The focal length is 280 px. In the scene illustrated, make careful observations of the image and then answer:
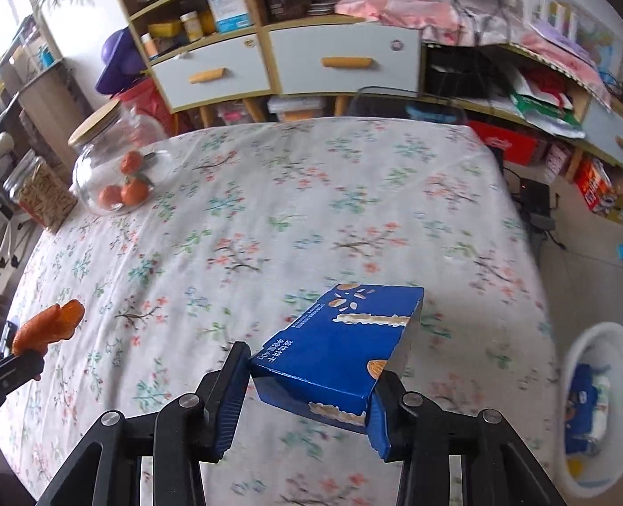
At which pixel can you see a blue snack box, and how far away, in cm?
(339, 344), 10.9 cm

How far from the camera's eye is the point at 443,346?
6.79 inches

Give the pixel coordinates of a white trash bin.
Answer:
[584,482]

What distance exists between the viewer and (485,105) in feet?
1.852

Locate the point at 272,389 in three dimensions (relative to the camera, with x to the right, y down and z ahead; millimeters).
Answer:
(-16, 55, 101)

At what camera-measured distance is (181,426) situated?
56mm

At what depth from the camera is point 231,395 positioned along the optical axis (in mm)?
78

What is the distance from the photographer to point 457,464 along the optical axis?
0.121 meters

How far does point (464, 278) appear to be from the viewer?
7.82 inches

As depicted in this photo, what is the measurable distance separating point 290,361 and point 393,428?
0.050 m

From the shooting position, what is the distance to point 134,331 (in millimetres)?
209

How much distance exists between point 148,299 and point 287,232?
14.8cm

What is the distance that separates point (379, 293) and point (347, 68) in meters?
0.656

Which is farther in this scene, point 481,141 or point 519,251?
point 481,141

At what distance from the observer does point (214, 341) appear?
198 millimetres

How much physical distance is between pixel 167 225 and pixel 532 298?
1.197 ft

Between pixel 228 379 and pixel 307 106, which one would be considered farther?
pixel 307 106

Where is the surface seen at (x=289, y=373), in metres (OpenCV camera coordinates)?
(-0.008, 0.044, 0.094)

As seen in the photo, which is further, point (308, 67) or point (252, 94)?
point (252, 94)
